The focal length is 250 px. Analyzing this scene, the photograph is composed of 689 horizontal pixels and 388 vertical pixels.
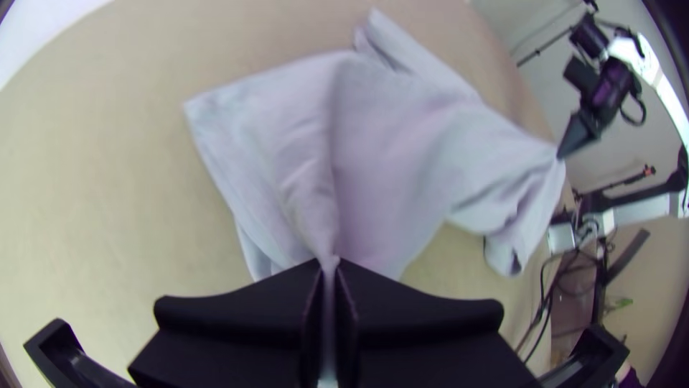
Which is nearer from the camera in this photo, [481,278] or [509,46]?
[481,278]

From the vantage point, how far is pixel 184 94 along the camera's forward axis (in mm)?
187

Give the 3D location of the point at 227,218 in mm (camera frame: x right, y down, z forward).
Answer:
(-78, 17, 181)

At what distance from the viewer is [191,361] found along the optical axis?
3.1 centimetres

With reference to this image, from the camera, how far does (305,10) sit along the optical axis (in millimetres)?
255

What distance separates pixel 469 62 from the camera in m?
0.358

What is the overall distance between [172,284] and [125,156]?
11.7cm

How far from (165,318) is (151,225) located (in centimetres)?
16.4

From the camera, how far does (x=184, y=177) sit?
0.176m

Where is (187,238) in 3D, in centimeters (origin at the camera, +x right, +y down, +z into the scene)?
(-10.9, 3.2, 16.8)

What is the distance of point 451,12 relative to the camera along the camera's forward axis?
1.336 ft

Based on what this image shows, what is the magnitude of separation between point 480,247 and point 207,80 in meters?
0.356

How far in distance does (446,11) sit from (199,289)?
0.659 meters

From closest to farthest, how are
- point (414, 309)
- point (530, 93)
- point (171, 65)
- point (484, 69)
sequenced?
point (414, 309) → point (171, 65) → point (484, 69) → point (530, 93)

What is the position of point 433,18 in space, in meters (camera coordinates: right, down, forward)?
(0.205, -0.352, 0.361)

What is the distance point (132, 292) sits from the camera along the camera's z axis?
14.1cm

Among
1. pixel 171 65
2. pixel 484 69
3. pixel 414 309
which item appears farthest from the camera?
pixel 484 69

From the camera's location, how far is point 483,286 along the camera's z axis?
255 mm

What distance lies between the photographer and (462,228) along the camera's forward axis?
25.7 centimetres

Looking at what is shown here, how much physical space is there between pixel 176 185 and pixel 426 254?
0.239 metres

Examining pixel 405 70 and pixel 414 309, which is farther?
pixel 405 70

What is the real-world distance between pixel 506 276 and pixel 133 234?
434mm

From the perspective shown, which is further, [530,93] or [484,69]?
[530,93]
